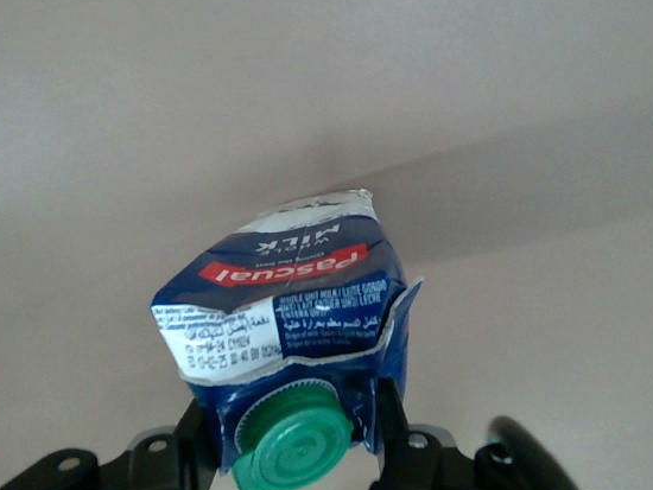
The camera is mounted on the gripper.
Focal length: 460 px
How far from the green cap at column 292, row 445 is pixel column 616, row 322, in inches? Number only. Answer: 13.5
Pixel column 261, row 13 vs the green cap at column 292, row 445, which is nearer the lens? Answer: green cap at column 292, row 445
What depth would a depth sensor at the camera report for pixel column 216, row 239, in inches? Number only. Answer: 15.0
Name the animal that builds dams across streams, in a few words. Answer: The beaver
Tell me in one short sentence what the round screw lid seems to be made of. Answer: It seems to be made of plastic.
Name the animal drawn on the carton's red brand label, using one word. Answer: None
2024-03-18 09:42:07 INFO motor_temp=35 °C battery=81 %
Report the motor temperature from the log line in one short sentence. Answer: The motor temperature is 35 °C.
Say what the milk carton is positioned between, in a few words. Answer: Between the black gripper fingers
